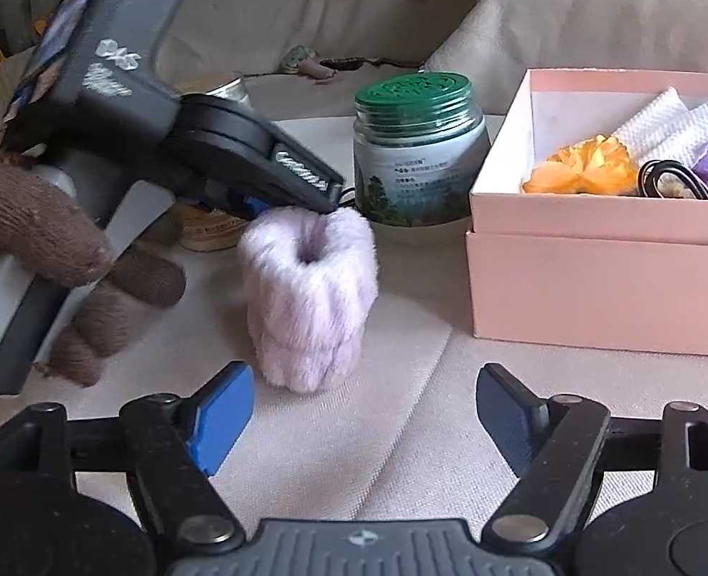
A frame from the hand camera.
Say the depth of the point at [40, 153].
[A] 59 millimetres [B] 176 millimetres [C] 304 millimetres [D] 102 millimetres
B
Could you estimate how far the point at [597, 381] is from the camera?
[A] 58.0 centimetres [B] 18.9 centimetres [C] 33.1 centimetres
B
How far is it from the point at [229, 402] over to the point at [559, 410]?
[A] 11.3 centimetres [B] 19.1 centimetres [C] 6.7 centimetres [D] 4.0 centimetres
C
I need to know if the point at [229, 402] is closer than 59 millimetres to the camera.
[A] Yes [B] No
B
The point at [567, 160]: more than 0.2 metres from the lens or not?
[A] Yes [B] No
A
